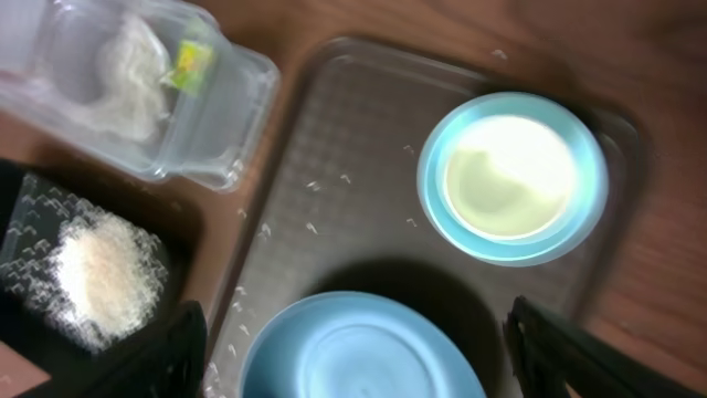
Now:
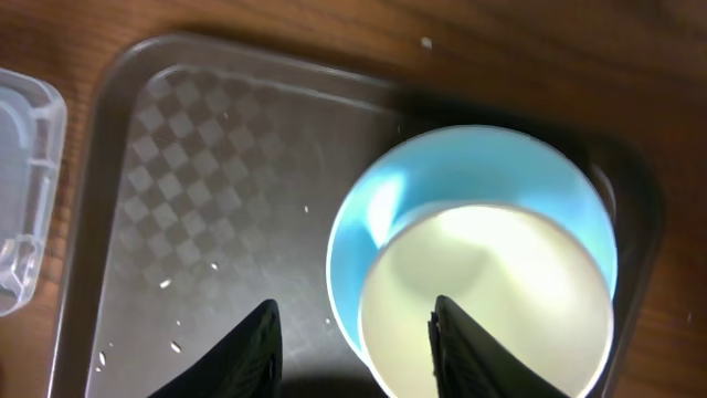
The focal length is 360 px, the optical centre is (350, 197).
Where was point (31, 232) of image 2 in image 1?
[242, 148]
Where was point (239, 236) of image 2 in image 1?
[361, 161]
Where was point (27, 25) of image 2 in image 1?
[264, 31]
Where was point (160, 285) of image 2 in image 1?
[308, 185]
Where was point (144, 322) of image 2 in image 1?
[294, 208]
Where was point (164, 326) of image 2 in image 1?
[306, 212]
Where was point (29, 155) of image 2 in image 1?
[251, 101]
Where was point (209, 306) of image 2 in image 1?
[335, 203]
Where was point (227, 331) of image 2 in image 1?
[343, 221]
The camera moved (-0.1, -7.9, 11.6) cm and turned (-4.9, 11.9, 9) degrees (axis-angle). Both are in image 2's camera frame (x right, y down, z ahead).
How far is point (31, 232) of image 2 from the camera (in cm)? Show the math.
In image 1: (242, 148)
Lens distortion: small
Without the rotation = (242, 148) rotated by (4.9, -11.9, -9) degrees = (142, 136)
Disparity in x = 142 - 31 = 111 px
Pixels from centre = 142 - 350 = -208 px
Depth = (focal length × move right - pixels from centre × move ahead) / disparity = (360 × (-0.1) - (-208) × 11.6) / 111 = (-36 - (-2412.8)) / 111 = 2376.8 / 111 = 21.4 cm
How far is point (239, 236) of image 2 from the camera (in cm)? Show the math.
In image 1: (361, 161)
Lens distortion: small
Without the rotation = (361, 161) rotated by (4.9, -11.9, -9) degrees = (277, 133)
Disparity in y = 133 - 236 = -103 px
Pixels from centre = 133 - 197 = -64 px
Depth = (focal length × move down - pixels from centre × move ahead) / disparity = (360 × (-7.9) - (-64) × 11.6) / (-103) = (-2844 - (-742.4)) / (-103) = -2101.6 / (-103) = 20.4 cm
